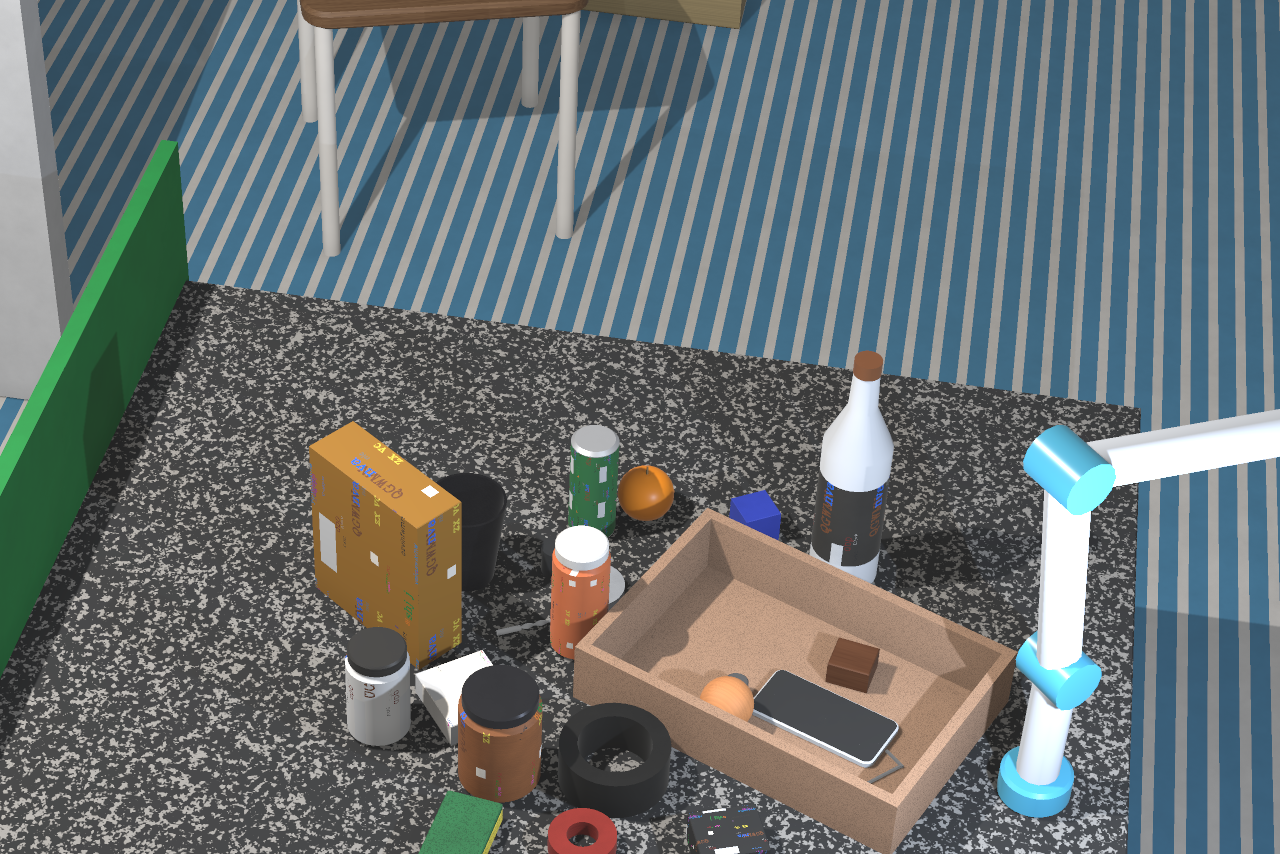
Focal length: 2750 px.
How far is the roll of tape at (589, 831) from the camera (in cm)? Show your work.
Real span ≈ 6.7 cm
Edges: (548, 831), (616, 831)
Span in the image = 616 - 548 = 68 px
Depth = focal length × real span / span in the image = 2750 × 6.7 / 68 = 271.0 cm
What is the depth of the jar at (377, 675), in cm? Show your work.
Real span ≈ 12.6 cm
Edges: (376, 627), (379, 745)
Span in the image = √((379 - 376)² + (745 - 627)²) = 118 px
Depth = focal length × real span / span in the image = 2750 × 12.6 / 118 = 293.6 cm
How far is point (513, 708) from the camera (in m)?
2.70
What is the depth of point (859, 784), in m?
2.71
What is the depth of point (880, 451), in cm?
289.9
